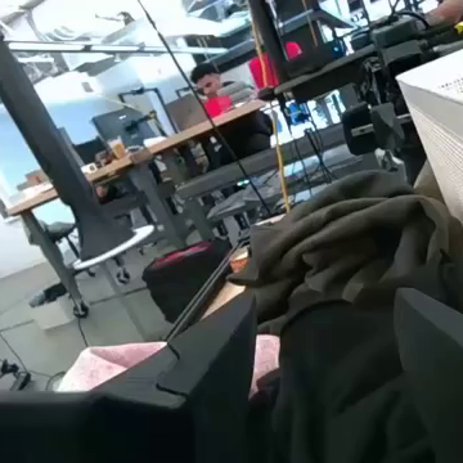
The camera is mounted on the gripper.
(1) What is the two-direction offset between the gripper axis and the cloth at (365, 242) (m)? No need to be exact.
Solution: It's 0.05 m right and 0.08 m down in the gripper's frame.
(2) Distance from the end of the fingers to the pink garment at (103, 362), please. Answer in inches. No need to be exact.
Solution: Something like 11 in.
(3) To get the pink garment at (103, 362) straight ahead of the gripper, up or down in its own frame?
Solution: The gripper should go down.
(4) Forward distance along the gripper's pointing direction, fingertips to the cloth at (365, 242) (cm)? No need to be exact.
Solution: About 25 cm, forward only.
